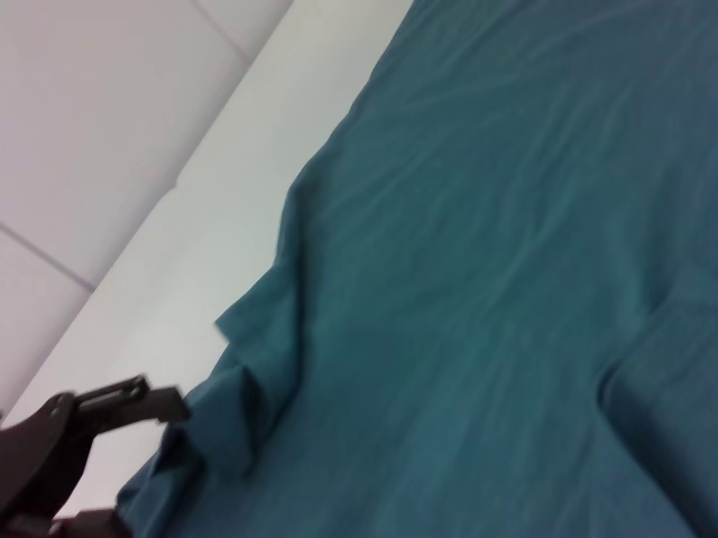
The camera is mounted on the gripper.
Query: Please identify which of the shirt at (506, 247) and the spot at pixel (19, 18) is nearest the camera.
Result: The shirt at (506, 247) is in front.
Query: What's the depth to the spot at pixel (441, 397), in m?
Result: Looks like 0.36 m.
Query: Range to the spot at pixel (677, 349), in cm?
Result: Depth: 29 cm.
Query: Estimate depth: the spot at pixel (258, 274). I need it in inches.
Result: Close to 23 in.
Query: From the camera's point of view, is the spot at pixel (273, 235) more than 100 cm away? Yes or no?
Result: No
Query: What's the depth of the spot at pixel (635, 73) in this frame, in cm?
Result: Around 42 cm.
